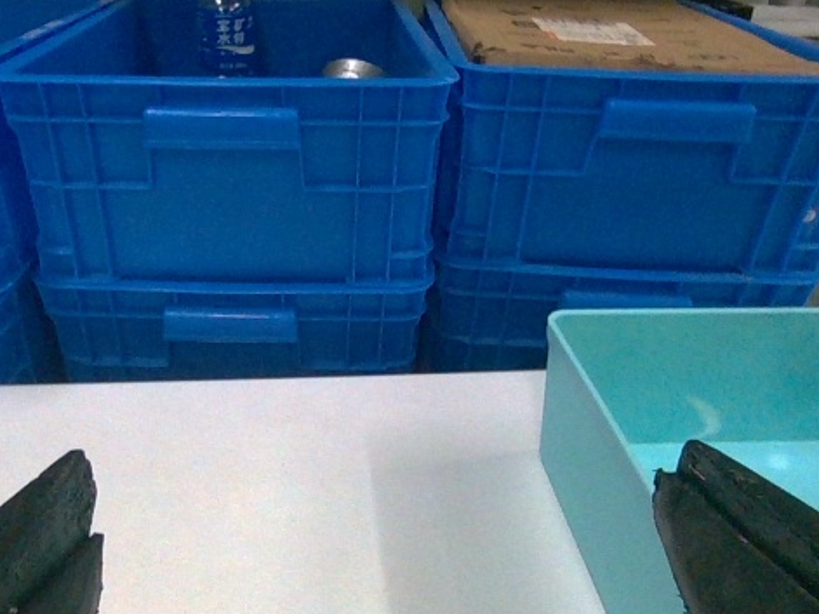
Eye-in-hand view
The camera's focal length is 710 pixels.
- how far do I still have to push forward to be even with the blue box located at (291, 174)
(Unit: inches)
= 16
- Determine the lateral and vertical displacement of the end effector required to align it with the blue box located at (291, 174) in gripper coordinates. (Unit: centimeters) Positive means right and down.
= -3, 10
